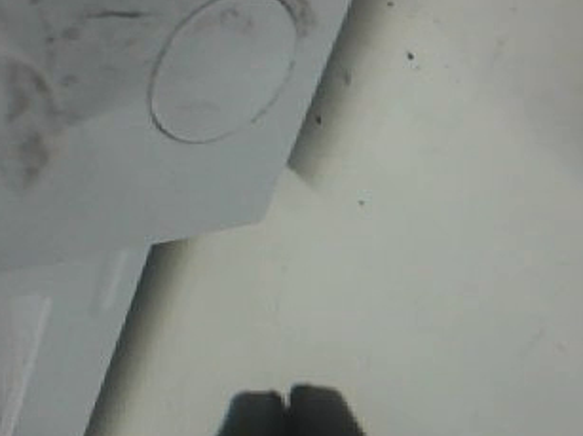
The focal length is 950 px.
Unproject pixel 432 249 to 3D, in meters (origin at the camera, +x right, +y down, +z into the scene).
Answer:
(0.032, 0.007, 0.219)

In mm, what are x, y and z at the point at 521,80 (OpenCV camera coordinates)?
(47, -28, 195)

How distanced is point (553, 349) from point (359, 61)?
3.17 inches

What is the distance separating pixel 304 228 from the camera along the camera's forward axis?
249 mm

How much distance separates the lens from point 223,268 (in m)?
0.277

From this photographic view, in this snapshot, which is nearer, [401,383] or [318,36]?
[318,36]

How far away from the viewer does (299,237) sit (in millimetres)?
252

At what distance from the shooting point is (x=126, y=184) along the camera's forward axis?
0.636 ft

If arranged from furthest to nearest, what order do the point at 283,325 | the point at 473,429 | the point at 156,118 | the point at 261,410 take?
the point at 283,325 → the point at 473,429 → the point at 156,118 → the point at 261,410

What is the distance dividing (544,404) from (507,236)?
36mm

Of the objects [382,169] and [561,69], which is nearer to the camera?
[561,69]

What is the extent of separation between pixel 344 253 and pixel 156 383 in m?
0.102

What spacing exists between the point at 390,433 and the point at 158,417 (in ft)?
0.337

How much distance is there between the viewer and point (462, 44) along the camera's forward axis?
204 mm

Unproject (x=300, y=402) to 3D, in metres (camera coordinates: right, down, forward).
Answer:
(0.001, 0.022, 0.112)

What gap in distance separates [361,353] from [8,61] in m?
0.132

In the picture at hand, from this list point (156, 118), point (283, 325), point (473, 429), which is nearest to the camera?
point (156, 118)

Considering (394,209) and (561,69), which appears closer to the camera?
(561,69)

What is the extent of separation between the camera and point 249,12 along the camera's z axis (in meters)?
0.184

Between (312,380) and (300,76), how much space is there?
0.089 m

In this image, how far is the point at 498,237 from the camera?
205 millimetres

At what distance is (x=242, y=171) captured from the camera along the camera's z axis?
8.49 inches

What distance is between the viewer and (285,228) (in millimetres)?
255
